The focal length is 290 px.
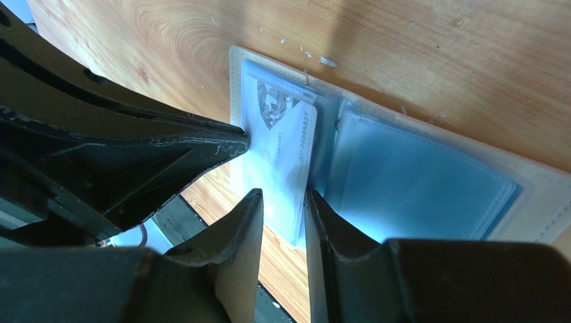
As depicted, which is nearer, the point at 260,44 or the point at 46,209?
the point at 46,209

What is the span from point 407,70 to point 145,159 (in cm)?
11.6

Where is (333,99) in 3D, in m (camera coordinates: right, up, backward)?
(0.022, 0.026, -0.126)

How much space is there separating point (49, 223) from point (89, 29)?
26.4 centimetres

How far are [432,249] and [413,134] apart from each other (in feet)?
0.27

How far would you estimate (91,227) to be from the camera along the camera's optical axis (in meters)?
0.13

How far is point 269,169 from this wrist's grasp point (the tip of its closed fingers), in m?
0.02

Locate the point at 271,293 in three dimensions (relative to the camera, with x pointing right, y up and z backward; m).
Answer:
(-0.010, -0.119, -0.257)

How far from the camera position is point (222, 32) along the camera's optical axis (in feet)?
0.53

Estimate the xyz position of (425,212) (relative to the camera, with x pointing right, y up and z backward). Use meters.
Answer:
(0.056, -0.021, -0.113)

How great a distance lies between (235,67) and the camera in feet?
0.54

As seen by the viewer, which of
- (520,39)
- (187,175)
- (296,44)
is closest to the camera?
(520,39)

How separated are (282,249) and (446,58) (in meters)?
0.17

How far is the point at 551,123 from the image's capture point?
82 mm

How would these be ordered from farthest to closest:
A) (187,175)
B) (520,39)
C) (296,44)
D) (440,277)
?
(187,175), (296,44), (520,39), (440,277)

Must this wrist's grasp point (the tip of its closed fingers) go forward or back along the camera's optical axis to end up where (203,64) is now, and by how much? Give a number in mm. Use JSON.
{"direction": "forward", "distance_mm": 38}

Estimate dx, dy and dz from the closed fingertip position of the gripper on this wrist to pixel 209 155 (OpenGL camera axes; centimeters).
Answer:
(-3.3, 2.1, -0.4)

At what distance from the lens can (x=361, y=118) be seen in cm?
11.9

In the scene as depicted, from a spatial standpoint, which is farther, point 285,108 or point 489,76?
point 285,108

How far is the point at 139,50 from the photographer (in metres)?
0.24

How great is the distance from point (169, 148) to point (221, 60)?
0.07m

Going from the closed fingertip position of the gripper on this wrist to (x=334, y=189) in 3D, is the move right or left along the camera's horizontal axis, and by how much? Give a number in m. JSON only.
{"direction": "right", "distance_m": 0.031}

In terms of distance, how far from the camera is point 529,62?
8.0 centimetres

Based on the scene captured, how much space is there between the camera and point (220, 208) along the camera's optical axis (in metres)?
0.26

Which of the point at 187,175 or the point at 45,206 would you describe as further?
the point at 187,175

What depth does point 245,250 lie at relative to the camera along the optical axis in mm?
82

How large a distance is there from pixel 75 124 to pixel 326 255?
8.8cm
